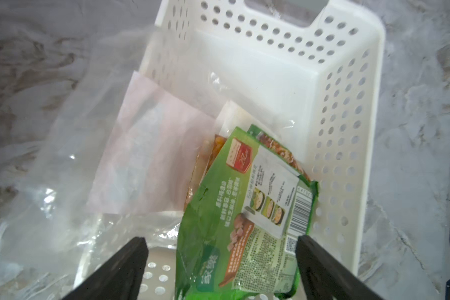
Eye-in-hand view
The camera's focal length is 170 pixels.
Operator: how far from the white perforated plastic basket seen at x=349, y=104 are the gripper tips right now
Robot: 19.1 cm
Operator: Looking at the image, is the bright-green printed packet seen at x=245, y=220 situated on the gripper's left or right?
Robot: right
Operator: how much further does the gripper need to advance to be level with the bright-green printed packet seen at x=245, y=220
Robot: 3.9 cm
